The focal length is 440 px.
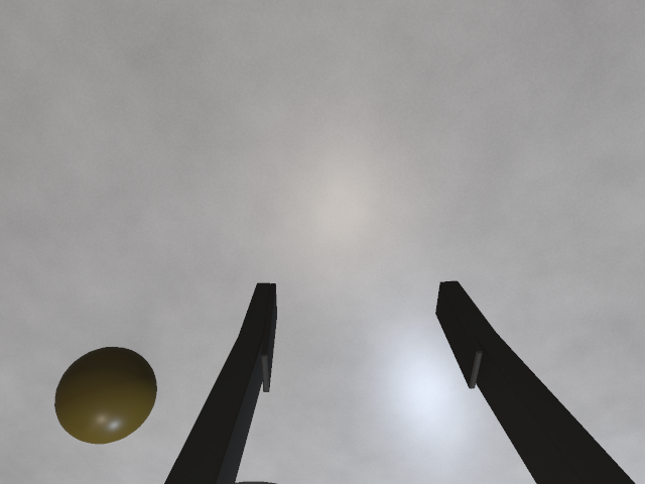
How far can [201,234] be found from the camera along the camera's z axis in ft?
0.64

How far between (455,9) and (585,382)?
191 mm

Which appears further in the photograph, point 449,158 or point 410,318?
point 410,318

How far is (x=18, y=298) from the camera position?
210 mm

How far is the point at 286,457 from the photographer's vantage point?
252mm

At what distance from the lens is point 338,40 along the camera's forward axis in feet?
0.53

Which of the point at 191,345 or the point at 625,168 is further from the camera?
the point at 191,345

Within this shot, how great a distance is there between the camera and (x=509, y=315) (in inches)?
8.23

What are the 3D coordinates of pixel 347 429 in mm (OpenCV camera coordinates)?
(14, 103, 242)

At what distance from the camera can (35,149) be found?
0.18 meters

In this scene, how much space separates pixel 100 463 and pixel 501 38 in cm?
29.8

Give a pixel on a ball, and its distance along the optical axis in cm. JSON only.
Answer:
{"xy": [106, 395], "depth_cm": 18.6}

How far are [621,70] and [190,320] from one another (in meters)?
0.21

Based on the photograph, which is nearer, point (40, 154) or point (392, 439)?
point (40, 154)

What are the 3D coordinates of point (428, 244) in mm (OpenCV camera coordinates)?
(47, 1, 194)

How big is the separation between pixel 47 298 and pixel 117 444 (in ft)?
0.32

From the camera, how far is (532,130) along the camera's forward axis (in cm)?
17.3

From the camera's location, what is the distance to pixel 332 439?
245mm
